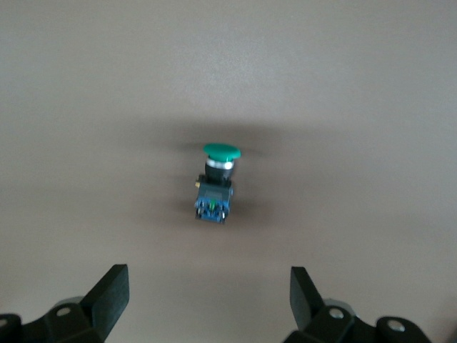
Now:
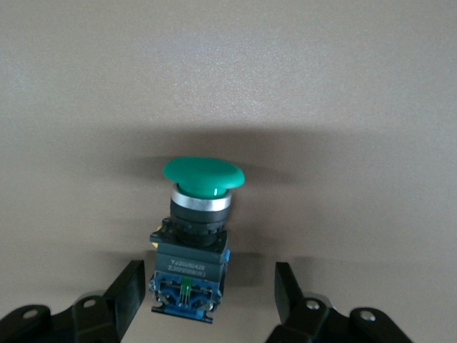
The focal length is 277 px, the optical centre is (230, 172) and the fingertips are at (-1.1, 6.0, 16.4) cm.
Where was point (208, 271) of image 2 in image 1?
[223, 196]
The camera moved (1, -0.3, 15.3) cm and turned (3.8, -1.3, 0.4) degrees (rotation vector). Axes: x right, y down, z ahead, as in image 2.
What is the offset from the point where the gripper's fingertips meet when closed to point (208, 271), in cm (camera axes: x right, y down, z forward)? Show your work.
Same point in image 1: (223, 196)
Lens distortion: small
Without the rotation = (223, 196) rotated by (-3.8, 1.3, -0.4) degrees = (229, 215)
Parallax in y = 215 - 271 = -56 px
Pixels from centre = 215 - 172 = 43 px
Depth = (focal length * move down - pixels from centre * move ahead) / parallax = (277 * (-0.3) - 43 * 15.3) / (-56) = (-83.1 - 657.9) / (-56) = -741 / (-56) = 13.2 cm
Right of the camera = (x - centre x) * depth / focal length = (208 - 230) * 13.2 / 277 = -1.0 cm
Down from the camera = (y - centre y) * depth / focal length = (271 - 172) * 13.2 / 277 = 4.7 cm
From the fingertips = (right, down, depth) - fingertips = (-1.0, 4.7, 13.2) - (-1.1, 6.0, 16.4) = (0.1, -1.3, -3.2) cm
Between the fingers? maybe
